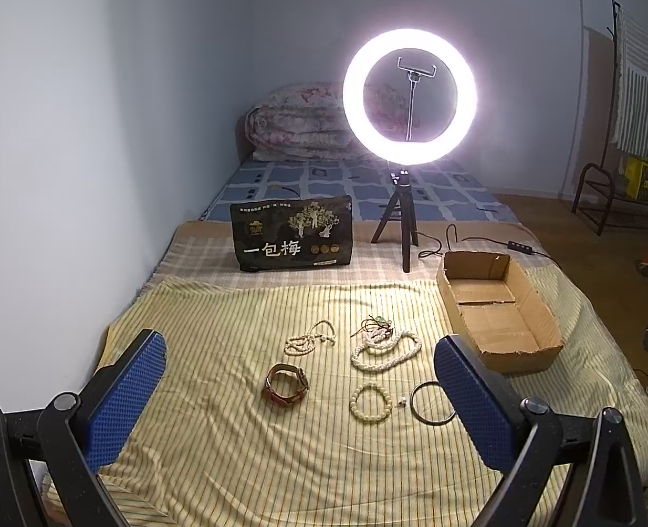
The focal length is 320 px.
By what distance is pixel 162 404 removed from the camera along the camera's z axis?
38.1cm

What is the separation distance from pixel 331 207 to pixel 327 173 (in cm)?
63.0

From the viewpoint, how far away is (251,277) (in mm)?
637

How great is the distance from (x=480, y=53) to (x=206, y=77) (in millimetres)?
1581

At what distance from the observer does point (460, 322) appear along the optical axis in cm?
46.4

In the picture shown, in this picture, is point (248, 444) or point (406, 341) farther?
point (406, 341)

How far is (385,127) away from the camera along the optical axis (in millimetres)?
561

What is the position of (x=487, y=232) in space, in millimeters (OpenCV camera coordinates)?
(451, -78, 810)

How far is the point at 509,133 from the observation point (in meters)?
1.734

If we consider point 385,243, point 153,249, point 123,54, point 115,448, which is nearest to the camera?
point 115,448

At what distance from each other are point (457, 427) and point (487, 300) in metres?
0.278

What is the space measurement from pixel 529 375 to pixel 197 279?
2.084 feet

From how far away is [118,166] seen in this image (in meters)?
0.491

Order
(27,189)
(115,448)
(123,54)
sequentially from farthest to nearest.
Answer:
(123,54), (27,189), (115,448)

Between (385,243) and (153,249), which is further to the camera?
(385,243)

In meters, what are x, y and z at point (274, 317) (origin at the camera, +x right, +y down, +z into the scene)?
(-0.083, 0.092, 0.543)

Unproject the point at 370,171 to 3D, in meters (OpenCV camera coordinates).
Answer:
(0.189, -0.360, 1.236)

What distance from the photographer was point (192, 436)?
1.148 feet

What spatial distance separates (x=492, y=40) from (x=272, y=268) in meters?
1.886

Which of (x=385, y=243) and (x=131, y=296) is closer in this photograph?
(x=131, y=296)

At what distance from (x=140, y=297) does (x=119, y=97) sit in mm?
387

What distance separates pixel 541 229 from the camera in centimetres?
156.1

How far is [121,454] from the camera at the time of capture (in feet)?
0.992
